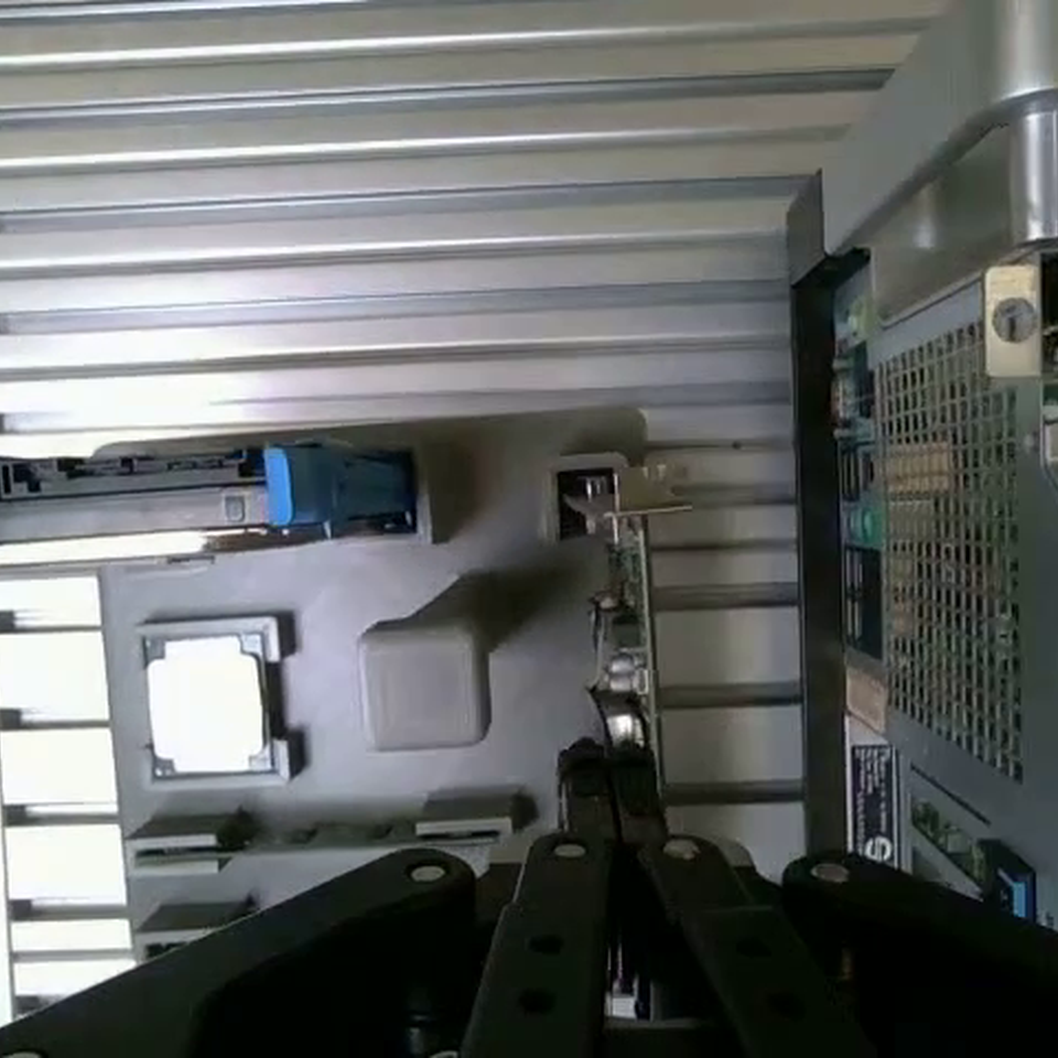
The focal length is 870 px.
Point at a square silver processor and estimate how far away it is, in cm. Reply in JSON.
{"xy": [217, 732], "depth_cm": 32.3}
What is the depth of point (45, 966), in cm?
35.2
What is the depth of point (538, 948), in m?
0.087
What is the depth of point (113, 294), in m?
0.342
